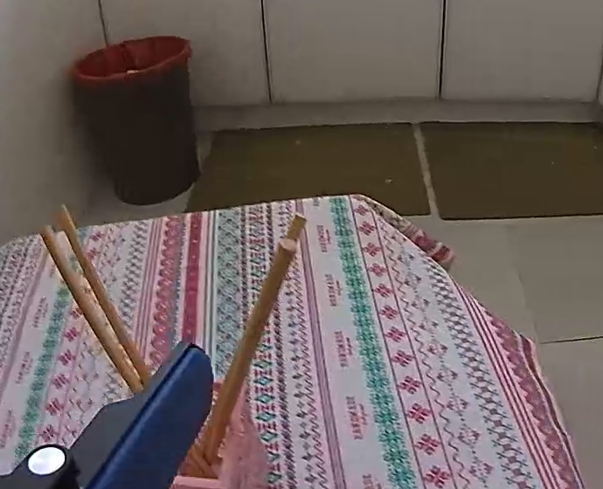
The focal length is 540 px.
Distance of pixel 65,429 from the lens, in cm? Round it. Just the number.
41
Distance of pixel 379,101 from the lens, in cm? Round it. Just the number.
123
Distance of pixel 71,400 from the lens, in cm? Round it. Just the number.
43
Distance of pixel 104,68 from the lens, in cm? Round it. Just the number.
109
Distance of pixel 230,336 from the lens, in cm? Round it. Just the number.
48
